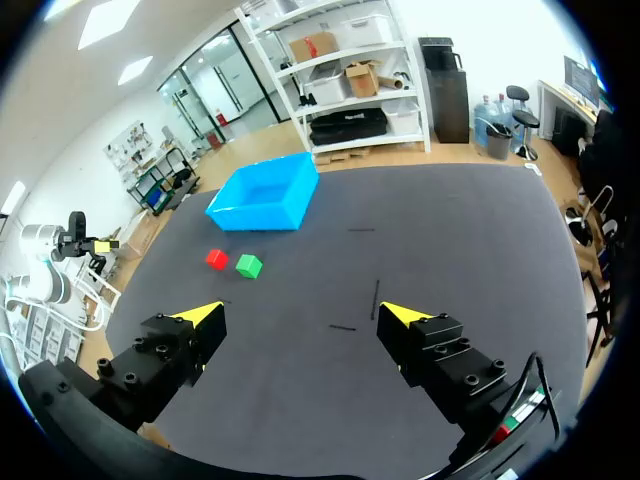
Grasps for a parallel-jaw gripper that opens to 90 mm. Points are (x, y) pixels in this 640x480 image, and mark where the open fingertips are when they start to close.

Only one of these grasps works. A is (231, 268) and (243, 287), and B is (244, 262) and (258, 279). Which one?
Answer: B

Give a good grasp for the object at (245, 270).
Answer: [[250, 252], [252, 288]]

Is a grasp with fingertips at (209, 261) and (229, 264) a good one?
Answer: Yes

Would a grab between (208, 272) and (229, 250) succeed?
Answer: Yes

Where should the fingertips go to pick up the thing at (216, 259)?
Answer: [[205, 272], [235, 250]]

